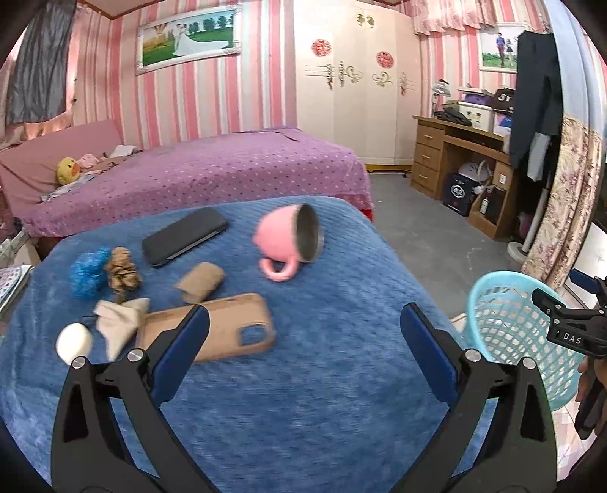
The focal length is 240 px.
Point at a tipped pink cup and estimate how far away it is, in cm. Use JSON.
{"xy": [290, 239], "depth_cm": 27.6}
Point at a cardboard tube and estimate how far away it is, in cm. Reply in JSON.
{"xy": [199, 283], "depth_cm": 25.2}
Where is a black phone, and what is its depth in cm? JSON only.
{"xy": [184, 235], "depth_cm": 35.2}
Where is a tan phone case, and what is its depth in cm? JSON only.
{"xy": [228, 330], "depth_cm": 22.0}
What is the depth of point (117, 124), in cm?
198.6
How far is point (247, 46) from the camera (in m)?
1.998
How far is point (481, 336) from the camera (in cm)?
32.2
